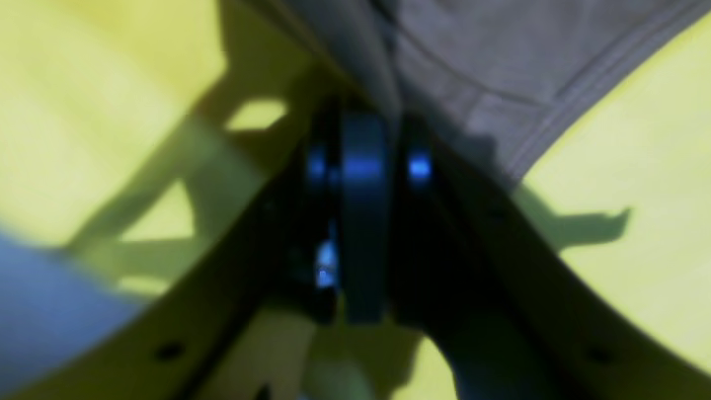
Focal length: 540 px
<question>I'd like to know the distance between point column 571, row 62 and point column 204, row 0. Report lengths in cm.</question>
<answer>8.4 cm</answer>
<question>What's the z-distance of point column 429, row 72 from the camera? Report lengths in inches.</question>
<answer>4.8 in</answer>
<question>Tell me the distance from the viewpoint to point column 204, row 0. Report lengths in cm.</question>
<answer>10.7 cm</answer>
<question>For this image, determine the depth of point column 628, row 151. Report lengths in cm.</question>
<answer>14.9 cm</answer>
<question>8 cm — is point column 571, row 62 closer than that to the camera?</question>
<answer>No</answer>
